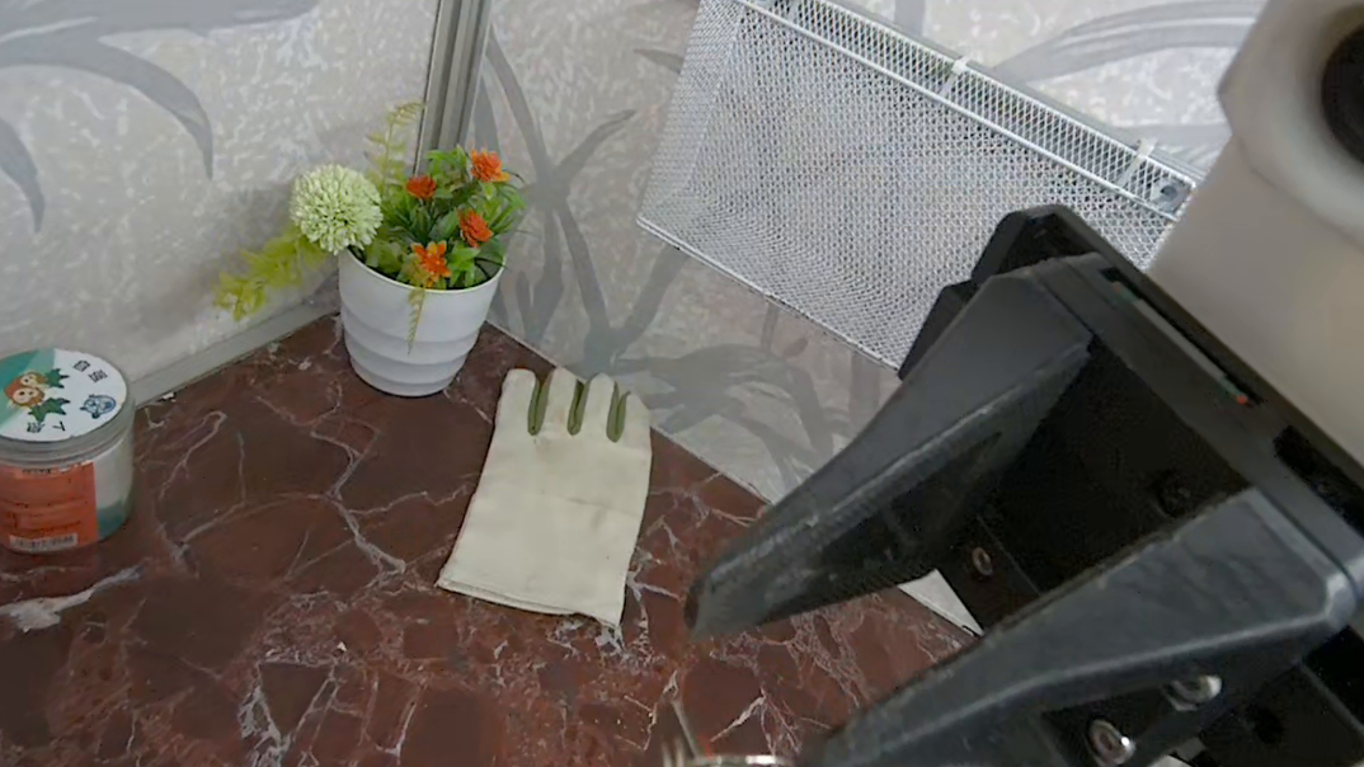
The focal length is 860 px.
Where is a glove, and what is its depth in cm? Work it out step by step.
Pixel: (548, 533)
Opposite edges: (482, 475), (642, 510)
Apparent size = √((642 − 482)² + (510 − 475)²) = 164 px
Real size ≈ 13.0 cm
Depth = focal length × real size / apparent size = 860 × 13.0 / 164 = 68.2 cm
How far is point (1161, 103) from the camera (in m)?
0.587
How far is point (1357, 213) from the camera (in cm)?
10.4
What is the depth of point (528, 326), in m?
0.900
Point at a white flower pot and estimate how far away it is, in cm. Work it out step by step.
Pixel: (395, 360)
Opposite edges: (341, 320), (475, 337)
Apparent size = √((475 − 341)² + (337 − 320)²) = 135 px
Real size ≈ 10.5 cm
Depth = focal length × real size / apparent size = 860 × 10.5 / 135 = 66.9 cm
